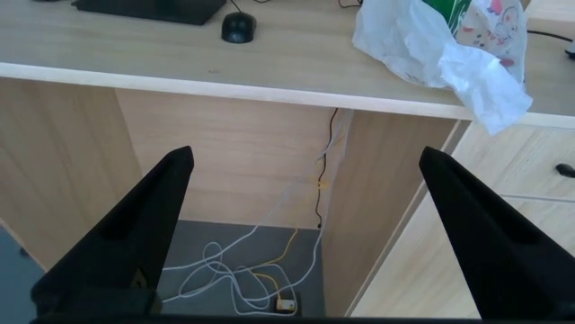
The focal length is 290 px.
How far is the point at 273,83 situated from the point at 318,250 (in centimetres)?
96.5

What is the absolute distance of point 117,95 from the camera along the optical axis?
0.854 meters

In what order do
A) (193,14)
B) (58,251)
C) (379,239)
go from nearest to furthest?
(193,14)
(379,239)
(58,251)

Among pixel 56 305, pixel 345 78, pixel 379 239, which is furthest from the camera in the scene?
pixel 379 239

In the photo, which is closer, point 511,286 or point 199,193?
point 511,286

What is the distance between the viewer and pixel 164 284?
1.088 meters

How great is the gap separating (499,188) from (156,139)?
36.11 inches

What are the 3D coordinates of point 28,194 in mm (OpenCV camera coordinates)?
(-530, 55, 601)

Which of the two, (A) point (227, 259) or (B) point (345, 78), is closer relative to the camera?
(B) point (345, 78)

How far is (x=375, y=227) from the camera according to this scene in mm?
657

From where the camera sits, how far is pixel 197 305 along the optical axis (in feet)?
3.413

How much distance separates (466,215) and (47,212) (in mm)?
823

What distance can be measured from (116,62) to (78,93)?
450mm

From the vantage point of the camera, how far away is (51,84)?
619 millimetres

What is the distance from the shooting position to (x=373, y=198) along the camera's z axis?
0.687 metres

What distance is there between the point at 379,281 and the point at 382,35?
514 millimetres

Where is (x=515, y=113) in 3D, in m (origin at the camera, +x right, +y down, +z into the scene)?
(0.242, -0.057, 0.311)

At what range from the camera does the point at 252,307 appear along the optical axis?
1.056 m

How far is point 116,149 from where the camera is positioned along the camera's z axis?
884 mm

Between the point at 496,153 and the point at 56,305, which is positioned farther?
the point at 496,153

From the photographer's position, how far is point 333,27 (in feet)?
1.739

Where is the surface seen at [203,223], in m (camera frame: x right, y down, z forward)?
(-0.351, 0.235, 1.243)

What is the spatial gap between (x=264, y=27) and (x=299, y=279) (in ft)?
3.012
